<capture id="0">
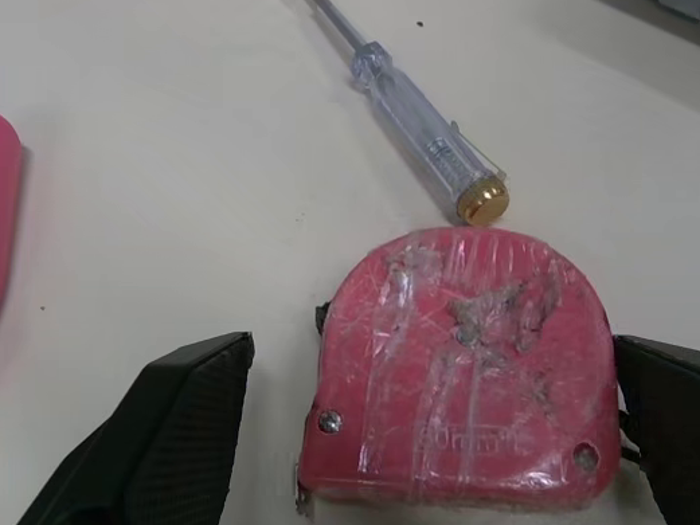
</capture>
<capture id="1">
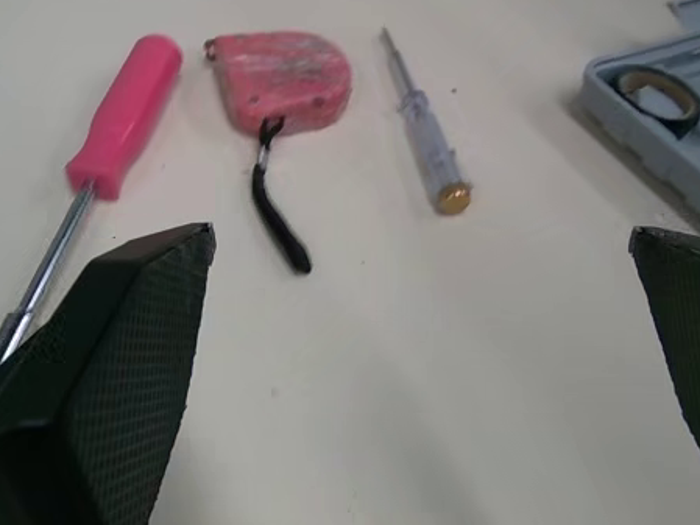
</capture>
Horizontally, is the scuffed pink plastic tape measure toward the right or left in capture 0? right
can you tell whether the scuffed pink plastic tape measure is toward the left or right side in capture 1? left
